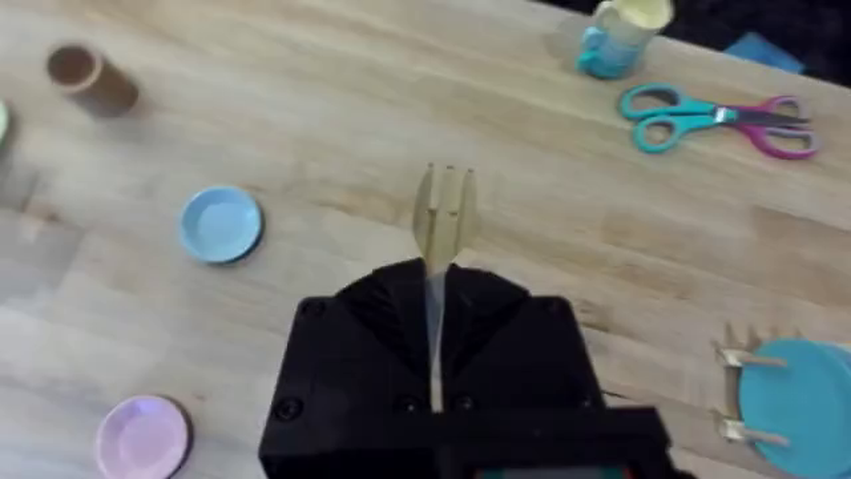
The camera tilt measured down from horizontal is 77°.
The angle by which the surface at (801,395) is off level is 70°.
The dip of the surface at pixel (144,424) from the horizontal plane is 1°.
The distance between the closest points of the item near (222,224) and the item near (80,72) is 119 millimeters.
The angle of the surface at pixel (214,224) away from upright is 89°.
